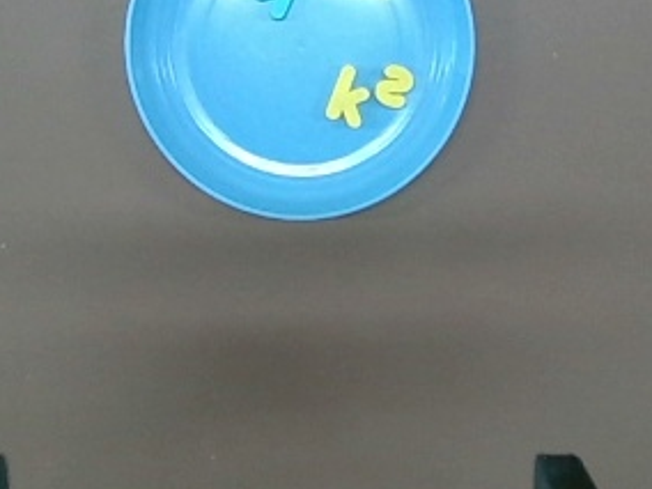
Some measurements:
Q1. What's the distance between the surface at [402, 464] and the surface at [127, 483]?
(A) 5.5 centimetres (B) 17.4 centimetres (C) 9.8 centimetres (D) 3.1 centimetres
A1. (B) 17.4 centimetres

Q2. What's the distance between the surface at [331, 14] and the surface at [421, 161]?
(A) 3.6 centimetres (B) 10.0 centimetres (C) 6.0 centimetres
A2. (B) 10.0 centimetres

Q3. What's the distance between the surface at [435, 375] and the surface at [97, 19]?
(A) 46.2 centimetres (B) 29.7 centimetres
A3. (B) 29.7 centimetres

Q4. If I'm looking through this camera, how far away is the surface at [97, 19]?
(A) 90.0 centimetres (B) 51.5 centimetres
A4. (B) 51.5 centimetres

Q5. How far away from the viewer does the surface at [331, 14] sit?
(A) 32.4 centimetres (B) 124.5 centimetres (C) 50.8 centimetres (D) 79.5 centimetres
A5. (C) 50.8 centimetres

